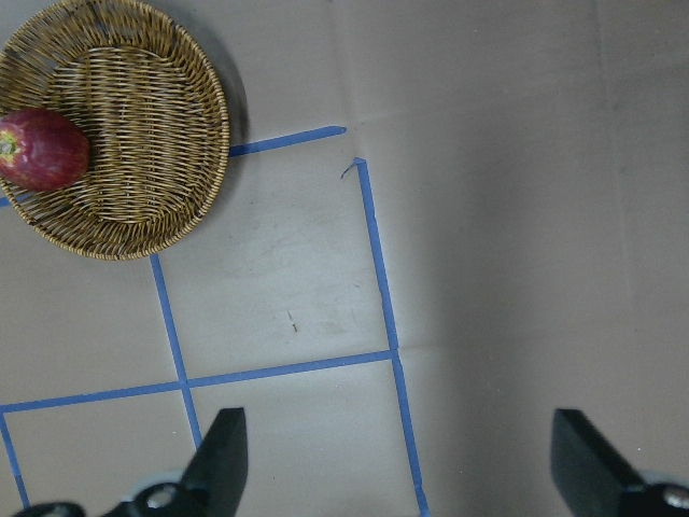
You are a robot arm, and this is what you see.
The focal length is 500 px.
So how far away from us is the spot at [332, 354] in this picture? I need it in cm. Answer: The spot at [332, 354] sits about 54.0 cm away.
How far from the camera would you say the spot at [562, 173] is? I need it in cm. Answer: Roughly 48.1 cm from the viewpoint.
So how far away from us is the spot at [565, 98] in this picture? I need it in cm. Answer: 46.8 cm from the camera.
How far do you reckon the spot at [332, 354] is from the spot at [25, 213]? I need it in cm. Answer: roughly 34.4 cm
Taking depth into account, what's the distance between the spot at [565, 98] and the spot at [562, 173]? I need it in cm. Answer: Looks like 6.9 cm.
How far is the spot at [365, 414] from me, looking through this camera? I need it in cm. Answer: Looks like 54.9 cm.
